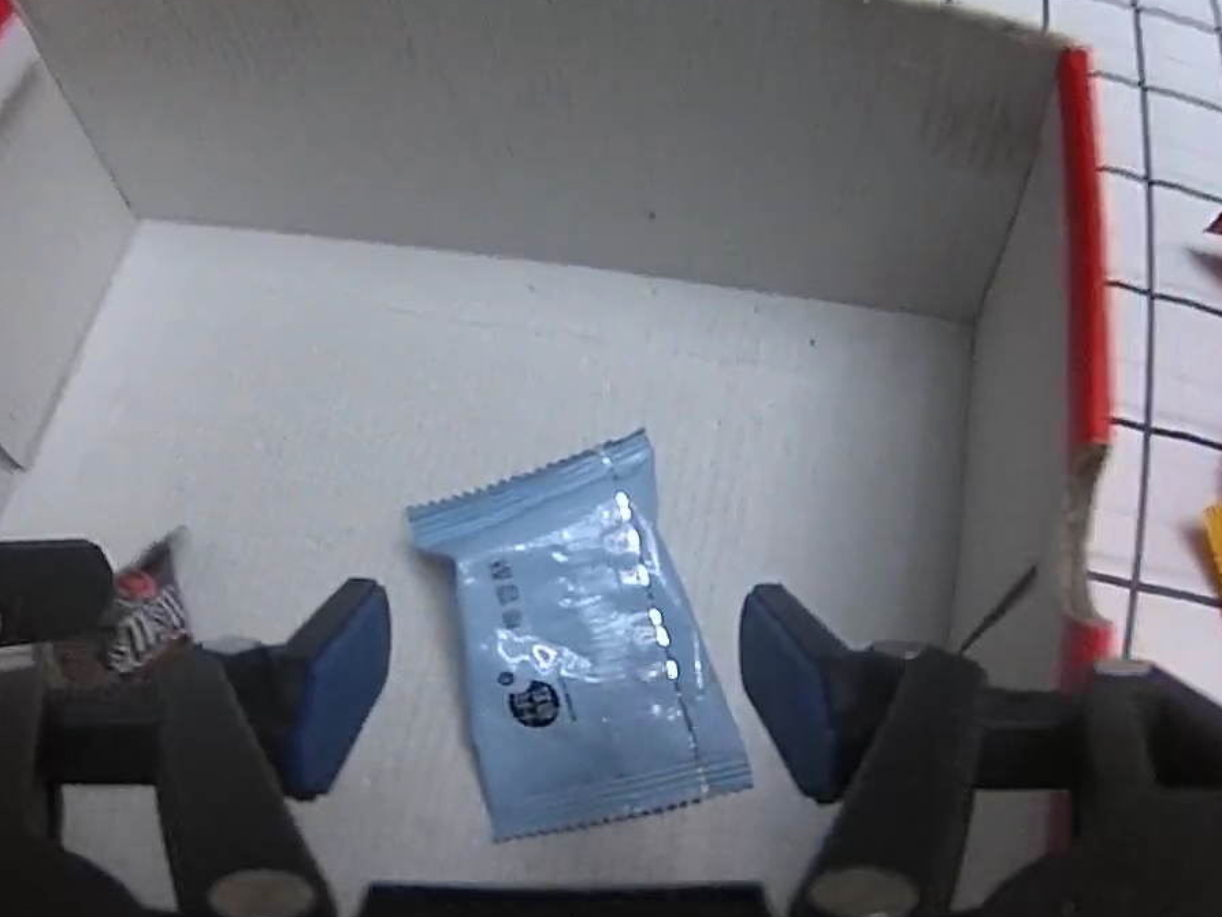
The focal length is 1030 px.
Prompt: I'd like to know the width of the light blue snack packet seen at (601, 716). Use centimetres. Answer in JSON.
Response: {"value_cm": 5.3}

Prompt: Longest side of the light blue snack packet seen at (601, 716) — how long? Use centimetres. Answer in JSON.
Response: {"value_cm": 8.5}

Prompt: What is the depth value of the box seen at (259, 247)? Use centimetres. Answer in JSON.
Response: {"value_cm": 32.0}

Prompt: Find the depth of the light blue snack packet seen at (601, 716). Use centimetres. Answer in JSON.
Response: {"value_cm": 22.3}

